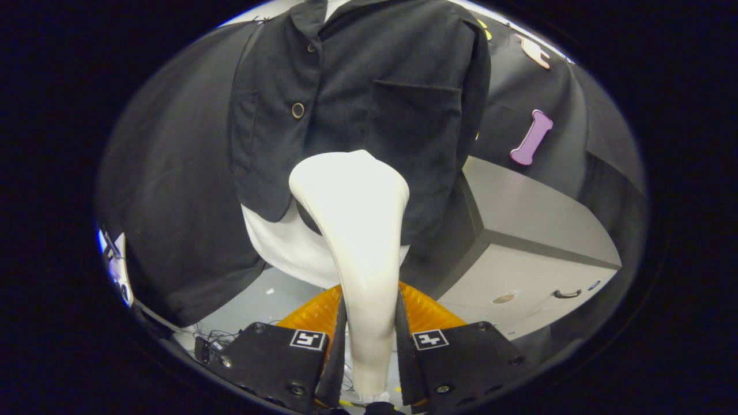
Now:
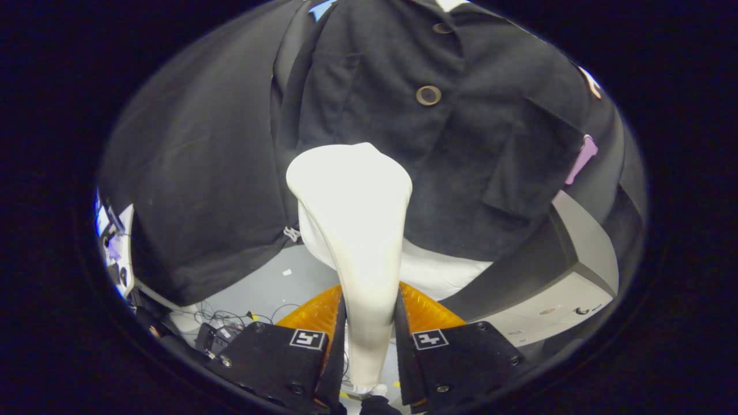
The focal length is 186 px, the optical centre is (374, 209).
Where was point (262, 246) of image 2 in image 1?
[244, 269]
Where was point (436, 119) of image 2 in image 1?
[301, 127]
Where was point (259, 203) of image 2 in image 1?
[233, 227]
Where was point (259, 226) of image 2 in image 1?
[237, 249]
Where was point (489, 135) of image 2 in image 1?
[348, 126]
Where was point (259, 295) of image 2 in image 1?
[248, 314]
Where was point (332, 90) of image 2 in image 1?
[246, 122]
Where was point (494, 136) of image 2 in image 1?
[352, 125]
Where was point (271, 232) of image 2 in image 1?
[250, 256]
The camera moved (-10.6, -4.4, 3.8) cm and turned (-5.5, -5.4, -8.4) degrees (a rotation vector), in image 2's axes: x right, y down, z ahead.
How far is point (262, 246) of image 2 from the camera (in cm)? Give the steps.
Same point in image 1: (244, 269)
Lens distortion: too large to triangulate
Estimated depth ≈ 115.4 cm
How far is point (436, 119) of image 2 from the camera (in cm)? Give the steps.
Same point in image 1: (301, 127)
Lens distortion: too large to triangulate
Estimated depth ≈ 14.8 cm
